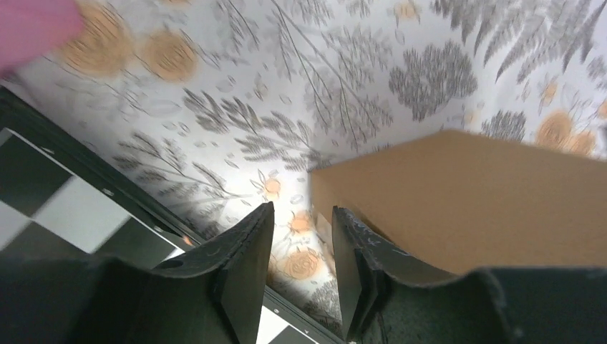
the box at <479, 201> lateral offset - 8 cm right.
